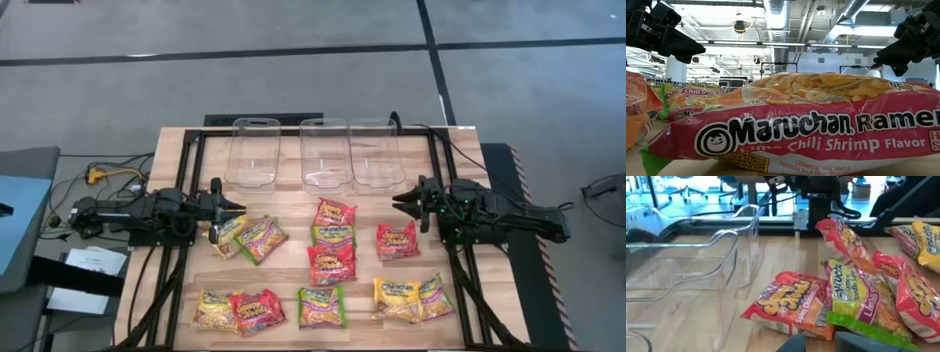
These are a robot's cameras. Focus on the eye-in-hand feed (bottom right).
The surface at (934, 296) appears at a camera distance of 0.37 meters.
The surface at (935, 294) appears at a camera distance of 0.37 meters.
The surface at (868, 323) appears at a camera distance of 0.34 meters.
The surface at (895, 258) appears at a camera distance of 0.40 meters.
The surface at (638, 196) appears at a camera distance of 3.64 meters.
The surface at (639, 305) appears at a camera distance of 0.45 meters.
